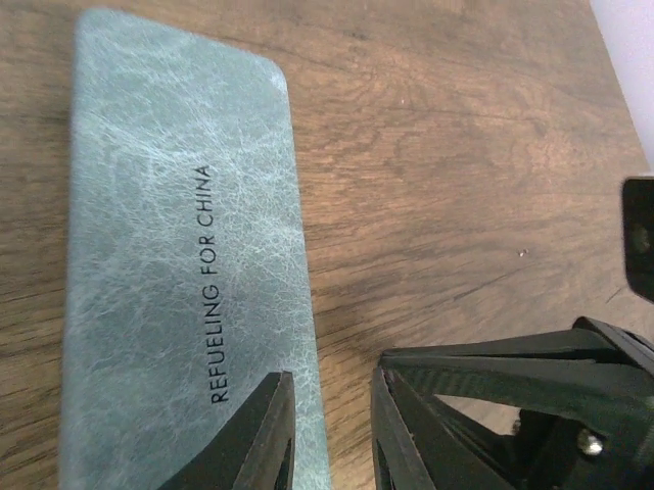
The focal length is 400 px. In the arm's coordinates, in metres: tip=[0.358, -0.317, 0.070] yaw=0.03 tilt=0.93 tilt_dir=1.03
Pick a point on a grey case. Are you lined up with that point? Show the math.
Grey case: pixel (189, 295)
Where the gripper would land if lowered straight down: (236, 388)
Gap right in the image ≈ -0.029 m
Gap up in the image ≈ 0.025 m
Image right, in the arm's axes = (cos(yaw), sin(yaw)) = (cos(0.03), sin(0.03)) = (1.000, 0.030)
Image up, in the arm's axes = (-sin(yaw), cos(yaw)) = (-0.030, 1.000)
Move = gap right * image right + gap up * image up = -0.029 * (1.000, 0.030) + 0.025 * (-0.030, 1.000) = (-0.030, 0.024) m
New position = tip + move = (0.358, -0.317) + (-0.030, 0.024) = (0.328, -0.293) m
Length of the move = sqrt((-0.030)^2 + 0.024^2) = 0.038 m
Lined up (within 0.02 m)? 0.038 >= 0.02, so no
